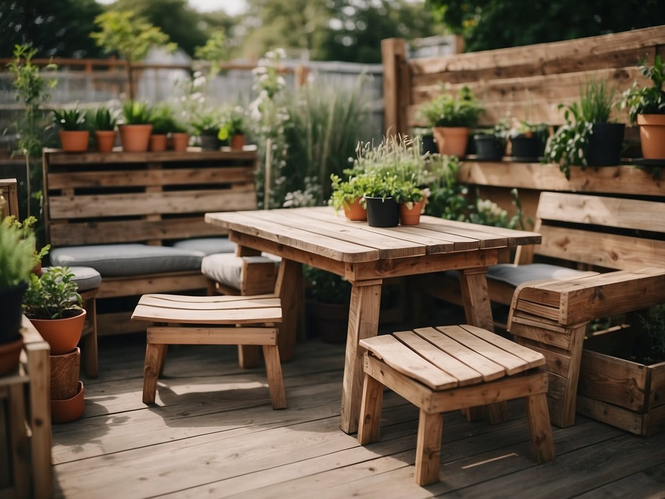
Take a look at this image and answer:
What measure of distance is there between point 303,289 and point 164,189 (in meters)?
1.34

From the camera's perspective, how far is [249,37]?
3924 cm

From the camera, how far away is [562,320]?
298 centimetres

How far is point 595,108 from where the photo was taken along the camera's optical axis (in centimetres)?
377

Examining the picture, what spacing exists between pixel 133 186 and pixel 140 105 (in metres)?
0.53

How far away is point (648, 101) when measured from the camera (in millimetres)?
3495

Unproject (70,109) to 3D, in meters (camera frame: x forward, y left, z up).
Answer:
(4.55, 1.70, 0.91)

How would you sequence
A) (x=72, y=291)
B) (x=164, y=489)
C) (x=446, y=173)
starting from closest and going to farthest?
(x=164, y=489) < (x=72, y=291) < (x=446, y=173)

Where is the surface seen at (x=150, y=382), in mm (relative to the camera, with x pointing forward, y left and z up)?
(3258, 849, -618)

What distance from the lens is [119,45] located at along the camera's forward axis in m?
5.40

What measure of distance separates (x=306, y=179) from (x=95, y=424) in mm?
2512

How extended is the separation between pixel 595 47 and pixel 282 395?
2.67m

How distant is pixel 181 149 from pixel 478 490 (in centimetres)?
314

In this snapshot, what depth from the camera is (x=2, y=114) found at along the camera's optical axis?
431 cm

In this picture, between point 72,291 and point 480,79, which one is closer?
point 72,291

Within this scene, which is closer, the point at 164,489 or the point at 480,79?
the point at 164,489

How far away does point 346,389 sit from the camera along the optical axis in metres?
2.97

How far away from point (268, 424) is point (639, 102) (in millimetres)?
2414

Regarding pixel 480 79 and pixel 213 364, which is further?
pixel 480 79

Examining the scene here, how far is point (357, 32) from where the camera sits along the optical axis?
3366cm

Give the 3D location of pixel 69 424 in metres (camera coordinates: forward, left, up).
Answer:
(3.05, 1.15, -0.76)

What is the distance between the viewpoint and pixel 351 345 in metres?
2.97

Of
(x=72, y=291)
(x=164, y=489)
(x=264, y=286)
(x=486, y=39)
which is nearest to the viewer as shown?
(x=164, y=489)
